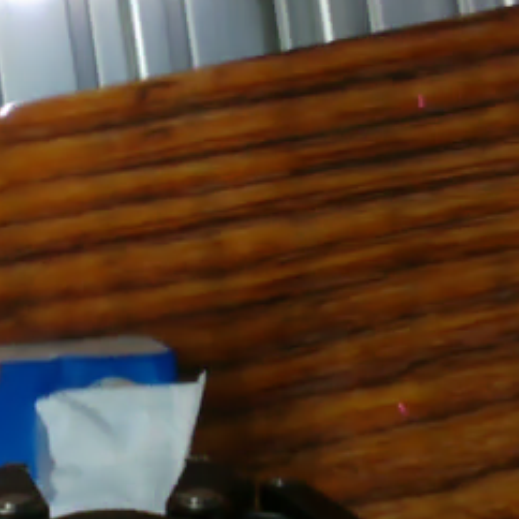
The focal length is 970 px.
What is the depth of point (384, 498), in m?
0.391
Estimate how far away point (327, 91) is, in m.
0.398
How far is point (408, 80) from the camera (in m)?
0.401
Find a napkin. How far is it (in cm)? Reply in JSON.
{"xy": [116, 445], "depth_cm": 32.8}
